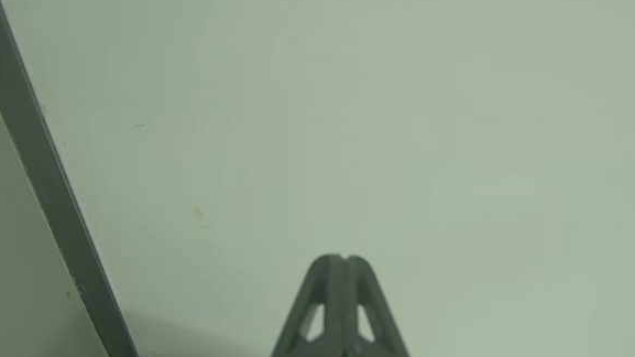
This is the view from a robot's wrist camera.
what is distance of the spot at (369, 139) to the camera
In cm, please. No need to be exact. approximately 63cm
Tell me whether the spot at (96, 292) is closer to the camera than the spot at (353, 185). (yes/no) no
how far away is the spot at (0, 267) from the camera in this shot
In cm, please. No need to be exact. approximately 65cm
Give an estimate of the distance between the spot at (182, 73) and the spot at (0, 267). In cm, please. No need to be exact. approximately 32cm
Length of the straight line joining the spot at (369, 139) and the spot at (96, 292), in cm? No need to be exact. approximately 45cm
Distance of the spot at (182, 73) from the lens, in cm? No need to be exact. approximately 63cm
